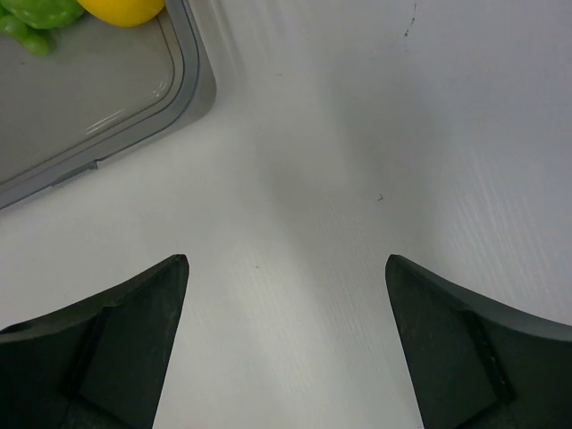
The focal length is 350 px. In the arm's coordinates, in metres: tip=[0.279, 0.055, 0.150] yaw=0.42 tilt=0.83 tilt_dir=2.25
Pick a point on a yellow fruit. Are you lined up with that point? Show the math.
Yellow fruit: at (118, 12)
Going straight down, the gripper lands at: (335, 229)
Gap right in the image: about -0.156 m
Gap up in the image: about 0.168 m
Image right, in the arm's axes = (cos(yaw), sin(yaw)) = (cos(0.42), sin(0.42)) = (0.913, 0.408)
Image up, in the arm's axes = (-sin(yaw), cos(yaw)) = (-0.408, 0.913)
Move = gap right * image right + gap up * image up = -0.156 * (0.913, 0.408) + 0.168 * (-0.408, 0.913) = (-0.211, 0.090) m
Target = tip + move = (0.279, 0.055) + (-0.211, 0.090) = (0.068, 0.145) m
Distance to move = sqrt((-0.211)^2 + 0.090^2) = 0.229 m
Lined up (within 0.02 m)? 0.229 >= 0.02, so no
